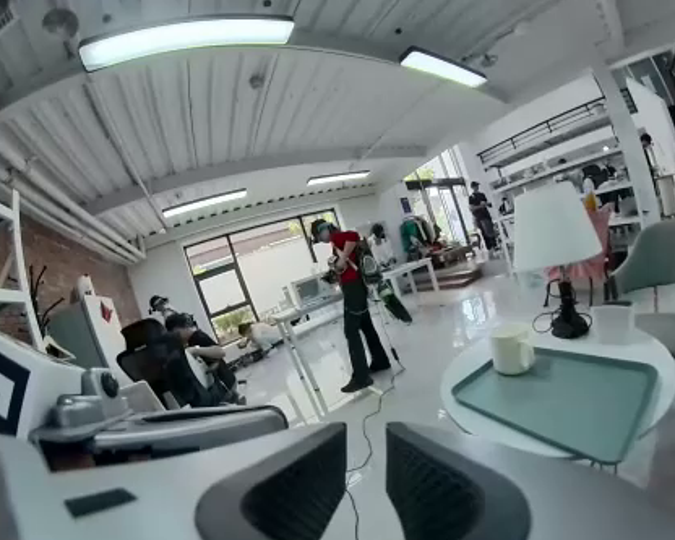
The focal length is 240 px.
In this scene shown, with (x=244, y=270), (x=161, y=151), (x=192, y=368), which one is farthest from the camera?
(x=244, y=270)

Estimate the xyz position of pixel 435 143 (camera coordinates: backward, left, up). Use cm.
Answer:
(-421.2, -178.1, 242.4)

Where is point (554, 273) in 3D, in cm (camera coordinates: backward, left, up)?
(-177.6, -197.8, 3.0)

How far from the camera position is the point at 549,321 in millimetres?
479

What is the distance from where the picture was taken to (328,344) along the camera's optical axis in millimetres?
3450

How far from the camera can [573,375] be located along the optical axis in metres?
0.305

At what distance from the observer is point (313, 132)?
10.164 feet

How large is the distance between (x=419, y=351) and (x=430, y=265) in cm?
154.8

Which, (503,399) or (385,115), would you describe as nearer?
(503,399)

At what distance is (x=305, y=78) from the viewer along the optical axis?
211.4 centimetres

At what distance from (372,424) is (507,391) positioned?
1.283 meters

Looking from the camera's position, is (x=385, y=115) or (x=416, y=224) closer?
(x=385, y=115)

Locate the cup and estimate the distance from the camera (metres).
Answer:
[511,354], 0.391 metres

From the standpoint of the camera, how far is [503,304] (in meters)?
2.460

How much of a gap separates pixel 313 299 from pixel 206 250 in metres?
3.153

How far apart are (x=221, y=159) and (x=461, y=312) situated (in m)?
3.609

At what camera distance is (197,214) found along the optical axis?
4208 millimetres

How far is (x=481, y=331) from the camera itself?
2065 millimetres
